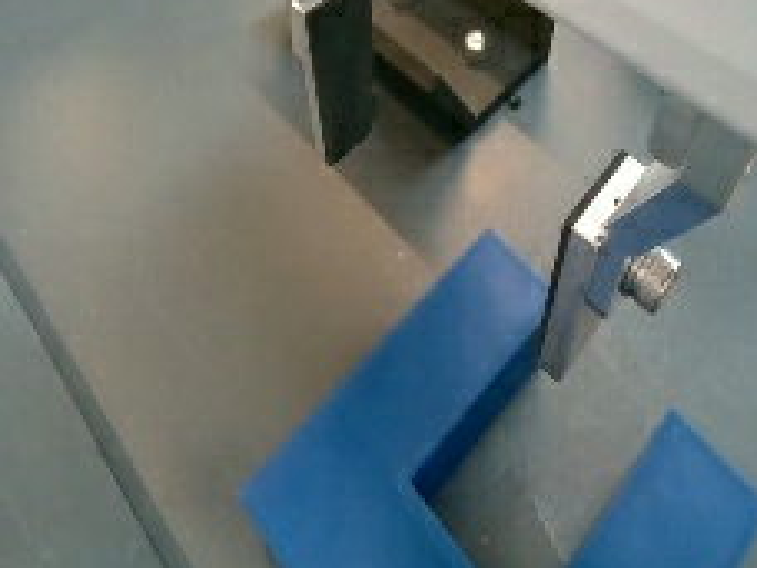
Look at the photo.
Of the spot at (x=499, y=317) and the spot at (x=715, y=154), the spot at (x=715, y=154) is higher.
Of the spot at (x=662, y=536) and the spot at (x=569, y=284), the spot at (x=662, y=536) is lower.
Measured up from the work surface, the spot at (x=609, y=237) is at 3.2 inches.
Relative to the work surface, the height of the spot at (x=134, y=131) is 0.0 inches.
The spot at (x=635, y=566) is 1.2 inches above the work surface.
